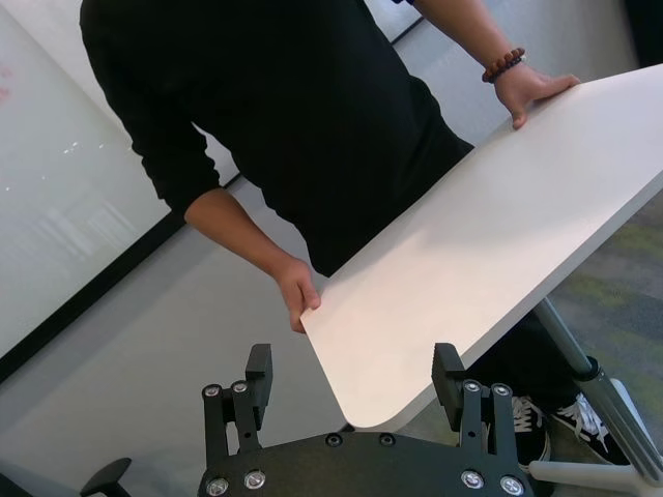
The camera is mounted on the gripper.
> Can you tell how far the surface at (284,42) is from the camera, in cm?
60.5cm from the camera.
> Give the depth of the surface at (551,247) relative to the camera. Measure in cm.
40.3cm from the camera.
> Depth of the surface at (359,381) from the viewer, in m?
Estimated at 0.447m.
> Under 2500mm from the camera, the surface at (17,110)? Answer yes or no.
Yes
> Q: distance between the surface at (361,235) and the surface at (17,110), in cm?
Roughly 98.9cm.
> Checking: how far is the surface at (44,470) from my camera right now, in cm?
It's 132.9cm away.
